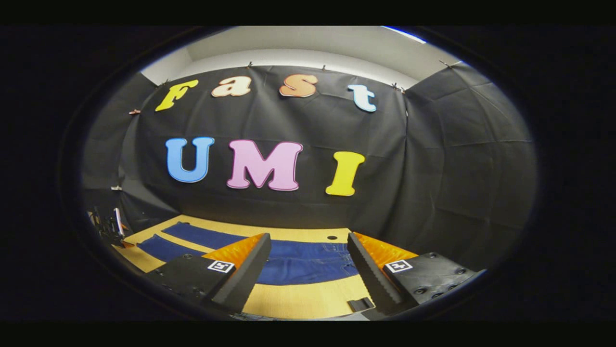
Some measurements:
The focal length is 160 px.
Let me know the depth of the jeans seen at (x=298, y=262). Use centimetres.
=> 60.0 centimetres
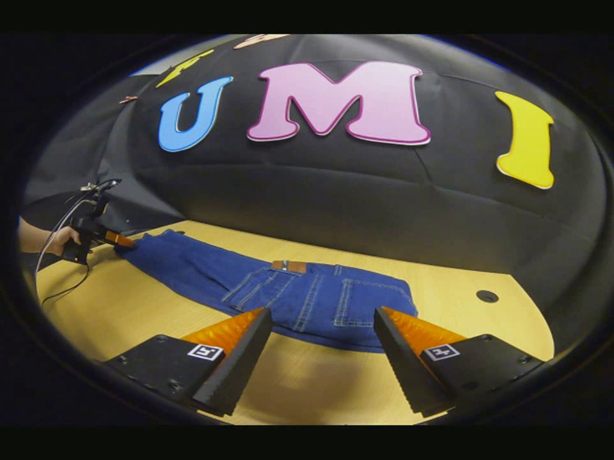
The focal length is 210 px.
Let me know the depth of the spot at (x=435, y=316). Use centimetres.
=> 26.2 centimetres
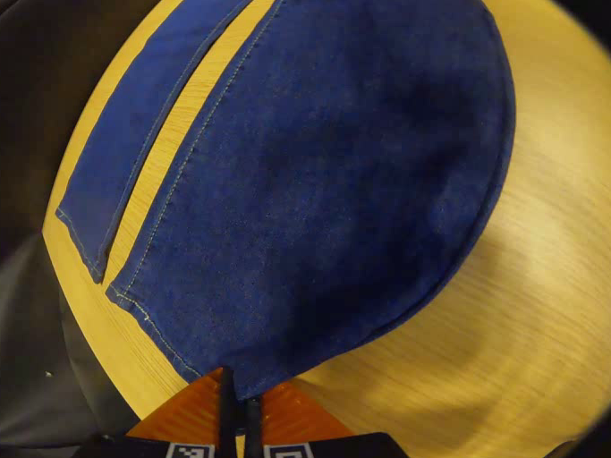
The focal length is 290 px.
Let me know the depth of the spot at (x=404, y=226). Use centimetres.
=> 11.3 centimetres
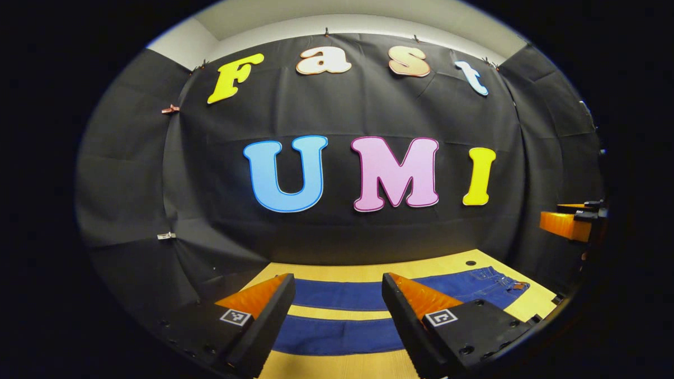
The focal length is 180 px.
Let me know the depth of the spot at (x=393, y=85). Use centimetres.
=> 57.0 centimetres
